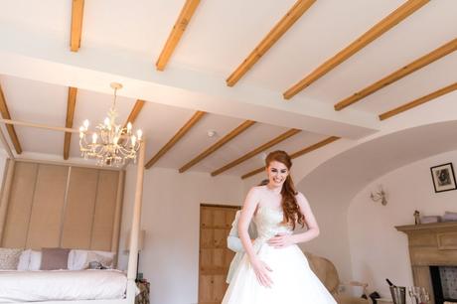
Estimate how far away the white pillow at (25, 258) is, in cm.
441.4
